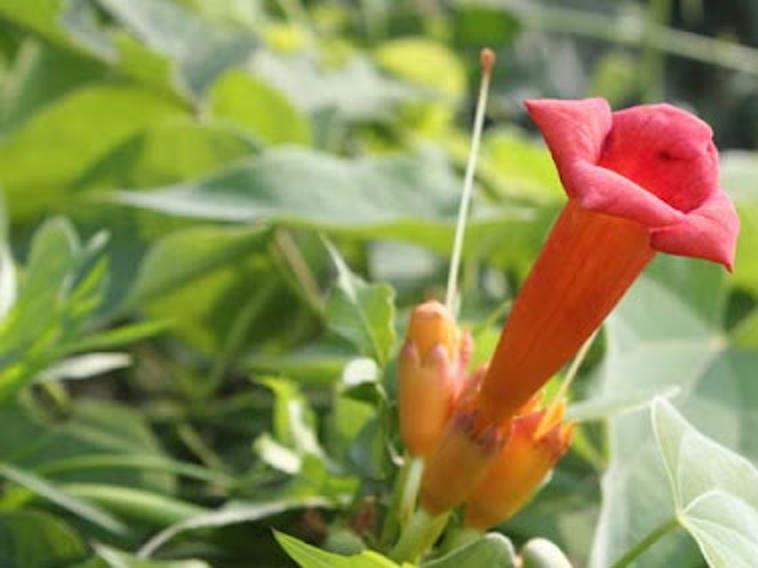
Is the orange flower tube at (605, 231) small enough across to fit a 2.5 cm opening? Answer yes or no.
No.
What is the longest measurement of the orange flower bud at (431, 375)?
2.7 cm.
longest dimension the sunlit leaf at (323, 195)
7.8 cm.
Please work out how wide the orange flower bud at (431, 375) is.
1.1 cm.
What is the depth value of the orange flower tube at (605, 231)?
35.9 cm.
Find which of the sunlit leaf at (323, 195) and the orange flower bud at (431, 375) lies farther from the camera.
The sunlit leaf.
